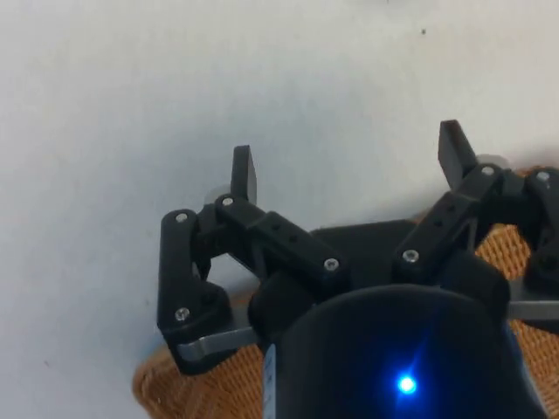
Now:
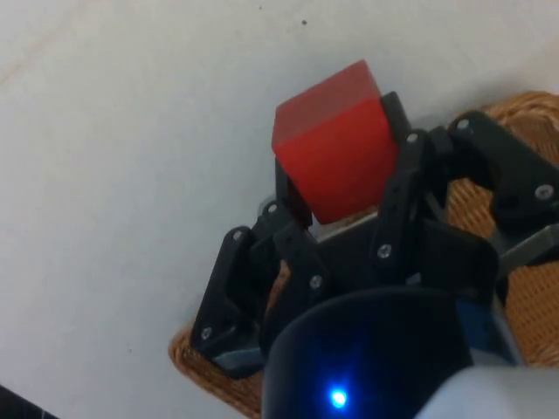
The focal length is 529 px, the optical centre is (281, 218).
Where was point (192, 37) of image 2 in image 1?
[301, 12]
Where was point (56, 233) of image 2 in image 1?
[10, 199]
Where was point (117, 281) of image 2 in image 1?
[69, 273]
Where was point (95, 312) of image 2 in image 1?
[19, 307]
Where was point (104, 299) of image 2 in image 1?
[39, 293]
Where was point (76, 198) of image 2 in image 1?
[61, 161]
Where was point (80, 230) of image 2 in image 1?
[48, 201]
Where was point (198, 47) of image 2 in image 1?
[303, 25]
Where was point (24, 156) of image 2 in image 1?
[10, 90]
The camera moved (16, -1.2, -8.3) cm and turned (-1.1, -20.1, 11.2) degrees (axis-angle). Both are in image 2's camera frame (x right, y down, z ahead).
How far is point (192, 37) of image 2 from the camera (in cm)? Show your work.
In image 1: (301, 12)
Lens distortion: small
With the camera's turn undone = (301, 12) rotated by (1.1, 20.1, -11.2) degrees = (451, -33)
Disparity in x = 451 − 192 = 259 px
Pixels from centre = 451 − 281 = 170 px
Depth = (focal length × move right − pixels from centre × move ahead) / disparity = (529 × 16 − 170 × (-8.3)) / 259 = (8464 − (-1411)) / 259 = 9875 / 259 = 38.1 cm
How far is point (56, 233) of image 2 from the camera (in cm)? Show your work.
In image 1: (10, 199)
Lens distortion: small
With the camera's turn undone = (10, 199) rotated by (1.1, 20.1, -11.2) degrees = (215, 222)
Disparity in x = 215 − 56 = 159 px
Pixels from centre = 215 − 281 = -66 px
Depth = (focal length × move right − pixels from centre × move ahead) / disparity = (529 × 16 − (-66) × (-8.3)) / 159 = (8464 − 547.8) / 159 = 7916.2 / 159 = 49.8 cm
